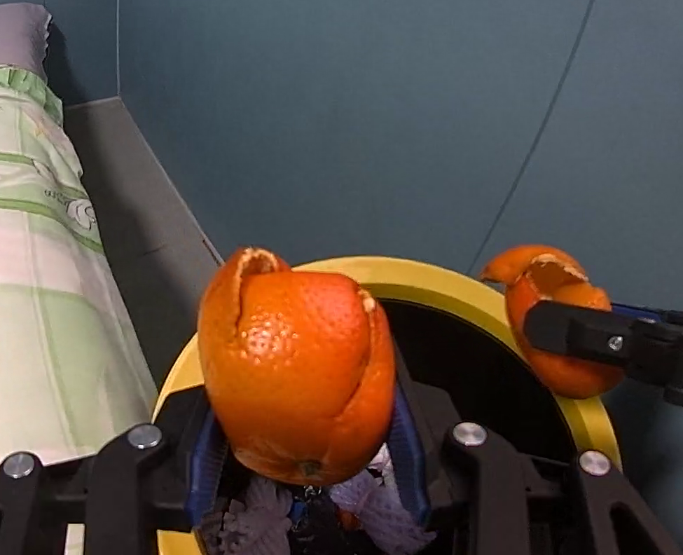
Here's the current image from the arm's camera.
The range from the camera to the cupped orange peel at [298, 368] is 8.2 centimetres.
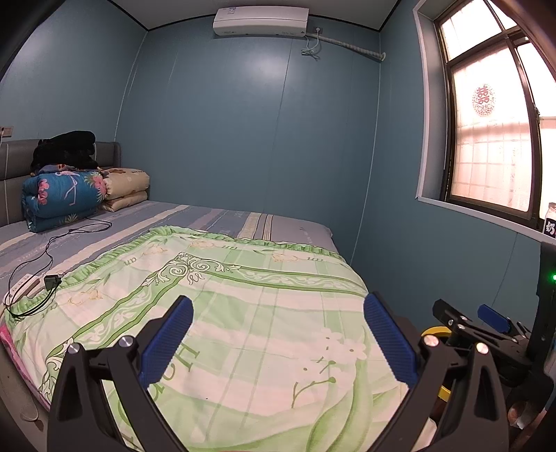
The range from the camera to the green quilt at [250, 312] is 50.6 centimetres.
